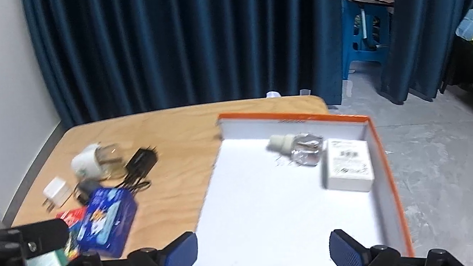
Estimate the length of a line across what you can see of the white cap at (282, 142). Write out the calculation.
Real size ≈ 3.5 cm
Endpoints: (269, 140), (292, 145)
Apparent size = √((292 - 269)² + (145 - 140)²) = 24 px
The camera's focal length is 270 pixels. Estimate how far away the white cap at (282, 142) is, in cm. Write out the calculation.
Distance = focal length · real size / apparent size = 270 · 3.5 / 24 = 39.4 cm
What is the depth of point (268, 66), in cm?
113.7
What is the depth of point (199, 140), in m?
0.442
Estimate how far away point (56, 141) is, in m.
1.144
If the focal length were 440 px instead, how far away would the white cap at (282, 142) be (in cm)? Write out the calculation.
Distance = focal length · real size / apparent size = 440 · 3.5 / 24 = 64.2 cm
